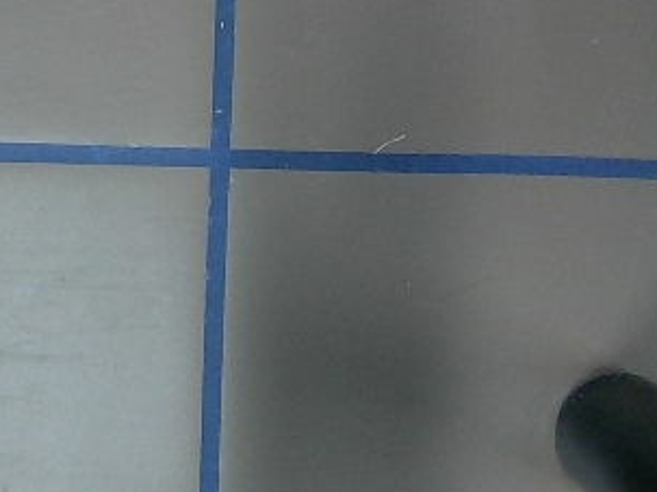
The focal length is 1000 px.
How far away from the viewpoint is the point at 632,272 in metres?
0.54

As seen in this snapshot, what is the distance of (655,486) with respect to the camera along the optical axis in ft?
1.40

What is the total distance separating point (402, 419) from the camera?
0.54 meters

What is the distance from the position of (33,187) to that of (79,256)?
4.2 centimetres

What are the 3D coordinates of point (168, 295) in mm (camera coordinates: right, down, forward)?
(-82, 26, 512)

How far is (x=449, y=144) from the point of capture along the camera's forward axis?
520 mm

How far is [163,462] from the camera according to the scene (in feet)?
1.71

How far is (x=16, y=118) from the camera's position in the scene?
1.612 ft

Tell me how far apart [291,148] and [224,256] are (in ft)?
0.21

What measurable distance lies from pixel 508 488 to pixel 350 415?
0.302ft

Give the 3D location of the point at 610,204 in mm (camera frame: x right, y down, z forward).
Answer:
(142, -21, 534)

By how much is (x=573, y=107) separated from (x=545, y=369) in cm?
13.5

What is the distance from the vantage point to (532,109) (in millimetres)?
523

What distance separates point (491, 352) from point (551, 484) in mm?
78

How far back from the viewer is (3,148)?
1.615 feet

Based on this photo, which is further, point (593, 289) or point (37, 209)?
point (593, 289)

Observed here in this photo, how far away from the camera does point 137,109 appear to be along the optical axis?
49.8 centimetres

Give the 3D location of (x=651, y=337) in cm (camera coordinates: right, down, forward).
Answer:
(16.5, 4.6, 54.6)

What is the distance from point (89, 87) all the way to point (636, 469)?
0.31 meters

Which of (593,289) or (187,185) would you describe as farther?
(593,289)
